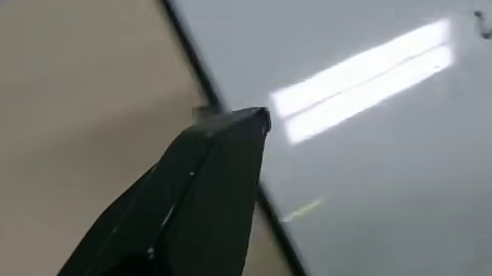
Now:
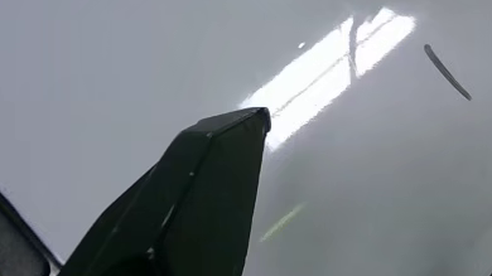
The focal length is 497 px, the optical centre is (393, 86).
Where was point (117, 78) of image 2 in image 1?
[310, 59]
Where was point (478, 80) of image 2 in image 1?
out of view
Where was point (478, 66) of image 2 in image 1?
out of view
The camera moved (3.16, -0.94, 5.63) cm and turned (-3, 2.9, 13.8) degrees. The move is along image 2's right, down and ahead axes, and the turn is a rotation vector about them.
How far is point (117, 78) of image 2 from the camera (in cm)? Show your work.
In image 1: (310, 59)
Lens distortion: small
Corrected for the turn = (310, 59) rotated by (3, -2.9, -13.8) degrees = (277, 57)
Shift in x = 277 − 117 = 160 px
Pixels from centre = 277 − 393 = -116 px
Depth = (focal length × move right − pixels from centre × move ahead) ÷ shift = (497 × 3.16 − (-116) × 5.63) ÷ 160 = (1570.52 − (-653.08)) ÷ 160 = 2223.6 ÷ 160 = 13.9 cm
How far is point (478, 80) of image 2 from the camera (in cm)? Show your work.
In image 1: out of view, so can't triangulate
Depth ≈ 18.0 cm
